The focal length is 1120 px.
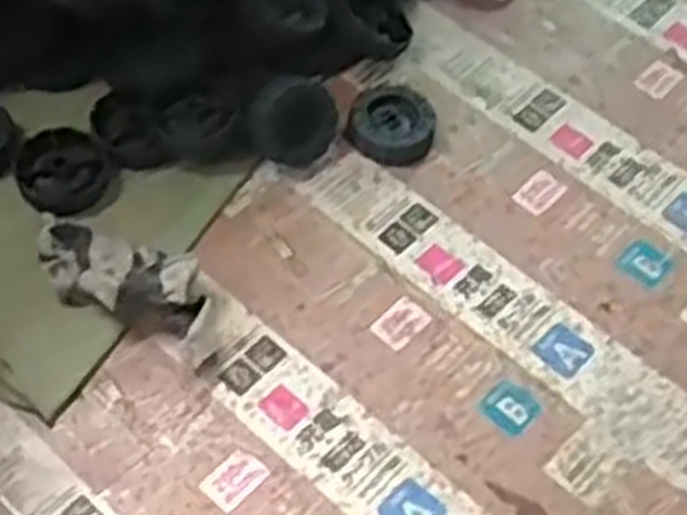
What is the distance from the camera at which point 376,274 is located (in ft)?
1.542

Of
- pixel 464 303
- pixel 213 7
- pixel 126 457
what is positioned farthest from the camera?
pixel 213 7

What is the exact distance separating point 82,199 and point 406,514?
19.0 cm

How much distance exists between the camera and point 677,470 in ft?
1.409

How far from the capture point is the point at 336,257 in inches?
18.63

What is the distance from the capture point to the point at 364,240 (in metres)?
0.479

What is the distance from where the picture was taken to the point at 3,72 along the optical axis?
495 millimetres

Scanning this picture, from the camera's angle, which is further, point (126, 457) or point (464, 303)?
point (464, 303)

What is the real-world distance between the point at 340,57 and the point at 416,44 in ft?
0.151

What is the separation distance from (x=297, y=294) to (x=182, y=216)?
0.061 m

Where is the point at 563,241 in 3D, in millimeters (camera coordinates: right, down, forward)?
(95, -7, 487)

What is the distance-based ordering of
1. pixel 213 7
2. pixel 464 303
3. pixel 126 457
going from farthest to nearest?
pixel 213 7
pixel 464 303
pixel 126 457

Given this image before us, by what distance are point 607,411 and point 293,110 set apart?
18.0 cm

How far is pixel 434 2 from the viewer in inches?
21.99

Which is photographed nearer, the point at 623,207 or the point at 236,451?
the point at 236,451

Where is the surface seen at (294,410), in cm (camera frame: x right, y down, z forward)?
(-1.9, 5.9, 43.3)

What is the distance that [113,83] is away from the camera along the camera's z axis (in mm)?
510

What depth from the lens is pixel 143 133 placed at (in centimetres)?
48.7

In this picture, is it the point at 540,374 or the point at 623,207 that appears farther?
the point at 623,207

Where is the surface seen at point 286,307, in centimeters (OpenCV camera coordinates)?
(-2.3, 2.0, 45.8)

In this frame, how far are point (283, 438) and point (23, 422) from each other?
0.098 m

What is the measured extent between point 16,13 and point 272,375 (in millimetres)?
201

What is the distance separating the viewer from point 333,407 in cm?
43.5
